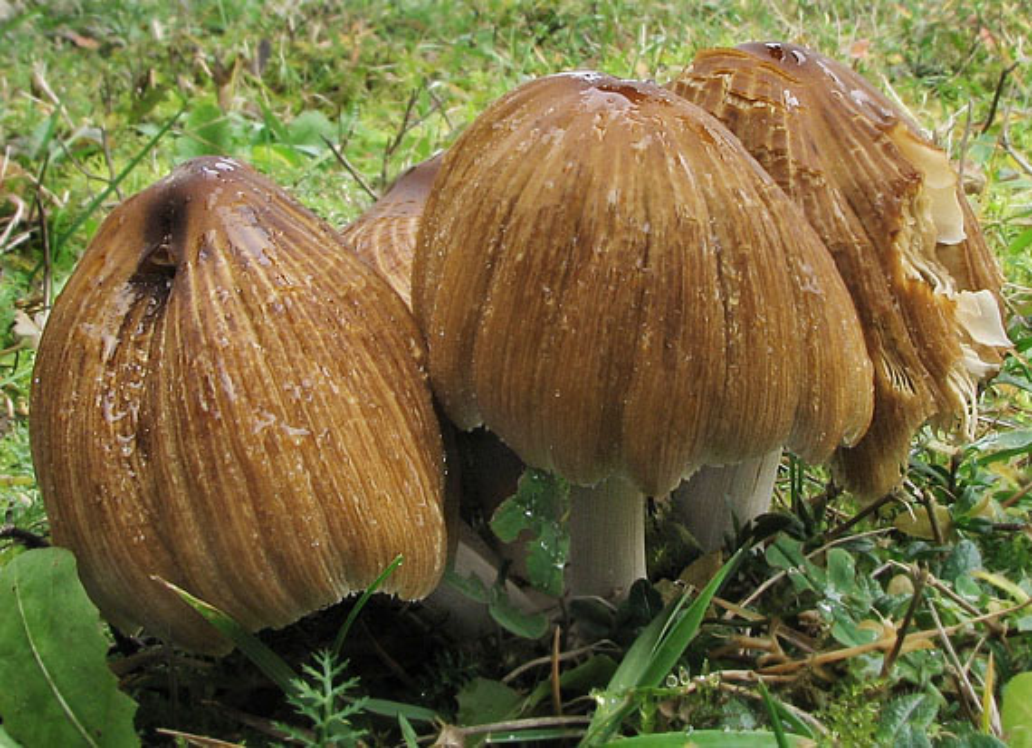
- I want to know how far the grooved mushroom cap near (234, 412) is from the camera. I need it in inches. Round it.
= 8
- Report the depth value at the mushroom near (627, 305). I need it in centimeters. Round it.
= 19
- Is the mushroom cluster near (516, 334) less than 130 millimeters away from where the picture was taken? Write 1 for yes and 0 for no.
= 0
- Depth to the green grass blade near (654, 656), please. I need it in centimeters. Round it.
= 21
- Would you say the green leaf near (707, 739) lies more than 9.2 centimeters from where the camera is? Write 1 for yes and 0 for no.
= 1
